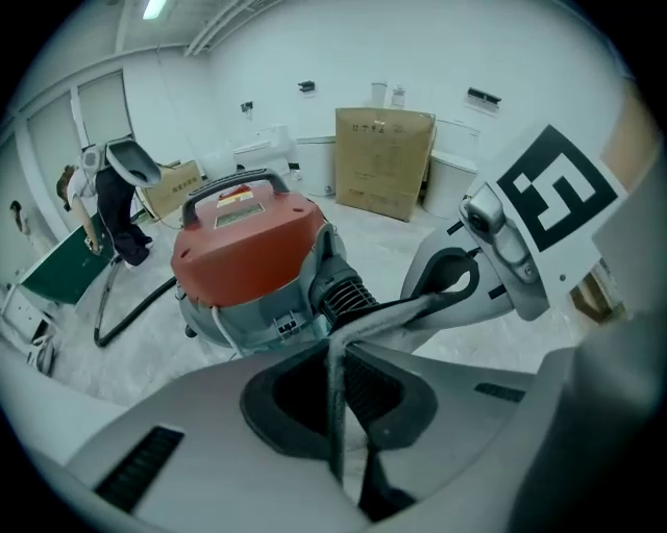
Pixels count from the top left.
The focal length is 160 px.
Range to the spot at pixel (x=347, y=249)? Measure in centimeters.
78.3cm
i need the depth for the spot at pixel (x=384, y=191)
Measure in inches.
35.0in
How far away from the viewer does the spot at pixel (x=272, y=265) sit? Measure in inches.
5.7in
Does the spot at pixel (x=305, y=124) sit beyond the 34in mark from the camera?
Yes
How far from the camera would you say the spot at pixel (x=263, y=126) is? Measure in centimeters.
174.7cm
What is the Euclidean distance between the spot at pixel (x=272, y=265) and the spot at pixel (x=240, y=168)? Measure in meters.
2.971m
